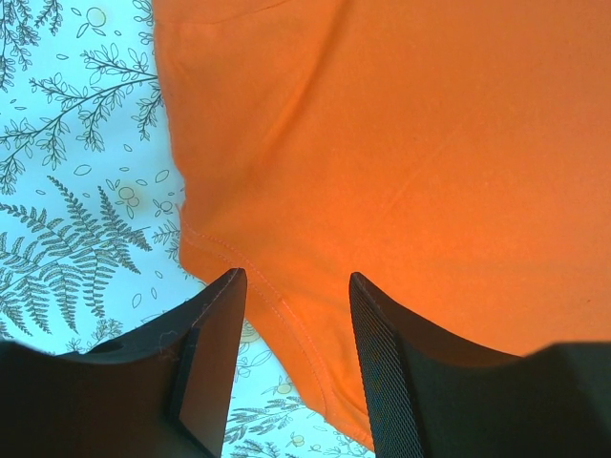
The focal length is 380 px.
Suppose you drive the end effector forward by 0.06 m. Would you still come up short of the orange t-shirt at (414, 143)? yes
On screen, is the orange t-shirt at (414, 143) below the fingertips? No.
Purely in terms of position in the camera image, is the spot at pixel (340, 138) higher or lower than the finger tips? In the camera image, the spot at pixel (340, 138) appears higher than the finger tips.
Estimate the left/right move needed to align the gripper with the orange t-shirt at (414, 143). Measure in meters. The side offset from the fingertips to the orange t-shirt at (414, 143) works out to 0.073 m to the right.
